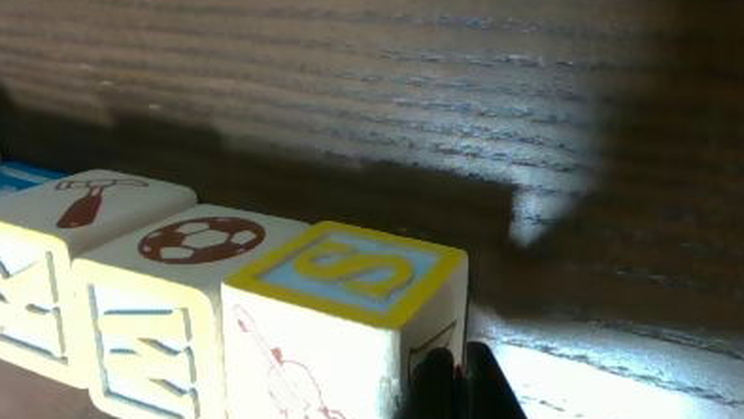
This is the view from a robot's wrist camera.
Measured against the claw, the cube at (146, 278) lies left.
